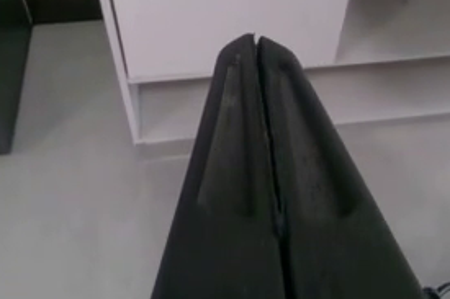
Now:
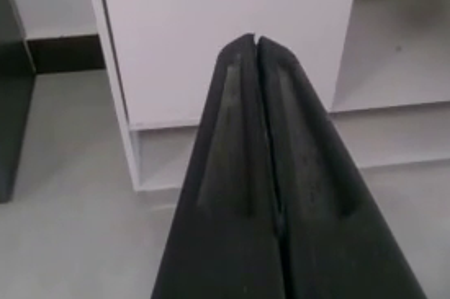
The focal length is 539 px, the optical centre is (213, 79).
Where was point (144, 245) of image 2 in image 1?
[144, 197]
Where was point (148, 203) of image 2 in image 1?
[147, 156]
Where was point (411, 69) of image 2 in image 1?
[416, 22]
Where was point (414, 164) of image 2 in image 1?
[416, 118]
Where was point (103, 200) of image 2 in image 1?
[103, 152]
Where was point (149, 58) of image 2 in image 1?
[149, 8]
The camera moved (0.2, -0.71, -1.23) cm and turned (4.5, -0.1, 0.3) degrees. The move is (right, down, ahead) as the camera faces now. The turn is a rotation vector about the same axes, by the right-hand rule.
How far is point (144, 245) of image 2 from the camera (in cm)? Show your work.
Match in image 1: (144, 197)
Lens distortion: small
Without the rotation = (144, 197) rotated by (-4.5, 0.1, -0.3) degrees = (144, 243)
Disparity in y = 243 - 245 = -2 px, too small to triangulate
Estimated depth ~ 72.4 cm
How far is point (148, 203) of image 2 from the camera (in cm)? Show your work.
Match in image 1: (147, 156)
Lens distortion: small
Without the rotation = (147, 156) rotated by (-4.5, 0.1, -0.3) degrees = (148, 200)
Disparity in y = 200 - 203 = -3 px, too small to triangulate
Estimated depth ~ 76.6 cm
